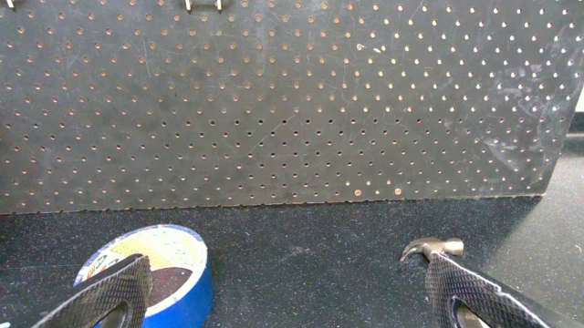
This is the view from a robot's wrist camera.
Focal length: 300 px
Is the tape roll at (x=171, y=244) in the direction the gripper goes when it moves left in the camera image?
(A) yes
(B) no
(A) yes
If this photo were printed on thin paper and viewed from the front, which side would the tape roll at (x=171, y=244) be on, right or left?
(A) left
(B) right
(A) left
